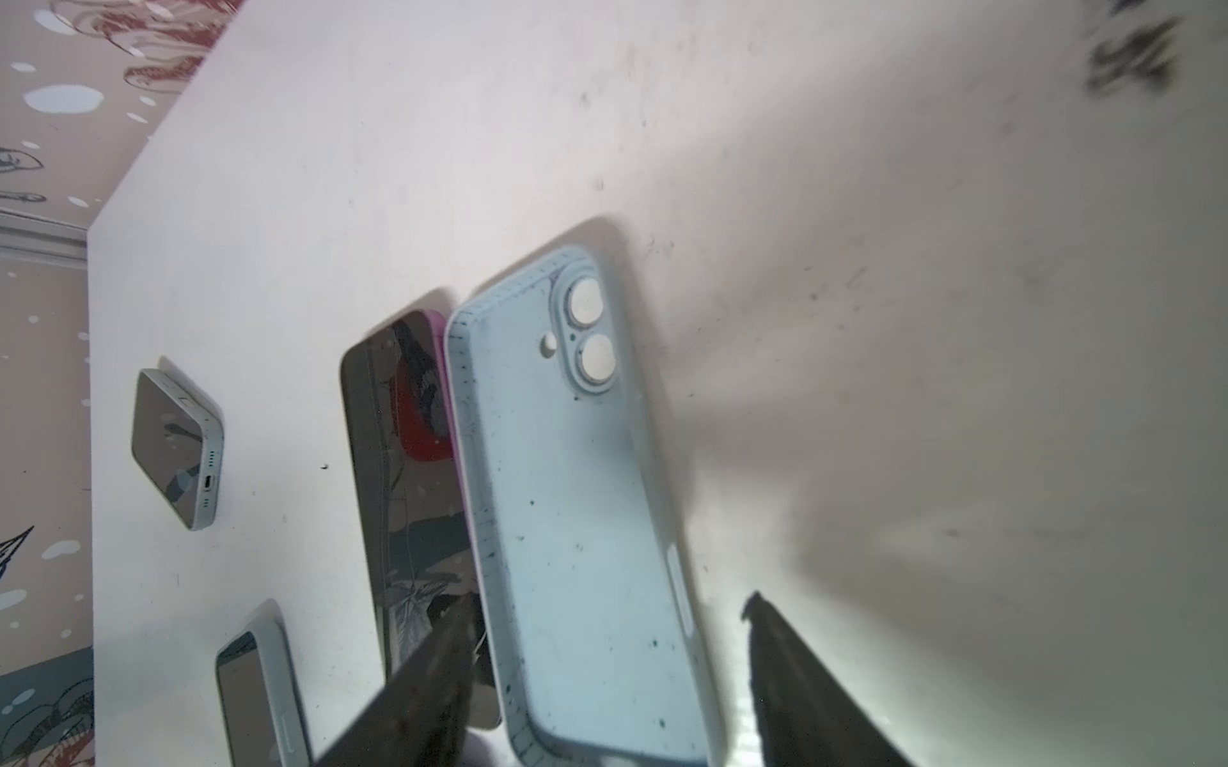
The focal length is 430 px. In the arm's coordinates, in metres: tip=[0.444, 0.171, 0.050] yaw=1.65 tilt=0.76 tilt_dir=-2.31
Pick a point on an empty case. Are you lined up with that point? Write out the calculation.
Empty case: at (572, 491)
Where the gripper would land if lowered straight down: (673, 578)
Offset right in the image: about -0.035 m
Offset up in the image: about 0.019 m
Image right, in the arm's axes = (cos(yaw), sin(yaw)) = (cos(1.65), sin(1.65)) = (-0.079, 0.997)
Image up, in the arm's axes = (-sin(yaw), cos(yaw)) = (-0.997, -0.079)
Move = offset right * image right + offset up * image up = -0.035 * (-0.079, 0.997) + 0.019 * (-0.997, -0.079) = (-0.016, -0.036) m
New position = tip + move = (0.444, 0.171) + (-0.016, -0.036) = (0.428, 0.135) m
Length of the move = sqrt((-0.016)^2 + (-0.036)^2) = 0.039 m
Lined up (within 0.02 m)? 0.039 >= 0.02, so no
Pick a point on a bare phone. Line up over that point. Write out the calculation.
Bare phone: at (405, 465)
Where the gripper would land if lowered straight down: (673, 578)
Offset right in the image: about -0.115 m
Offset up in the image: about 0.022 m
Image right, in the arm's axes = (cos(yaw), sin(yaw)) = (cos(1.65), sin(1.65)) = (-0.079, 0.997)
Image up, in the arm's axes = (-sin(yaw), cos(yaw)) = (-0.997, -0.079)
Move = offset right * image right + offset up * image up = -0.115 * (-0.079, 0.997) + 0.022 * (-0.997, -0.079) = (-0.013, -0.116) m
New position = tip + move = (0.444, 0.171) + (-0.013, -0.116) = (0.431, 0.055) m
Length of the move = sqrt((-0.013)^2 + (-0.116)^2) = 0.117 m
Lined up already (within 0.02 m)? 0.117 >= 0.02, so no
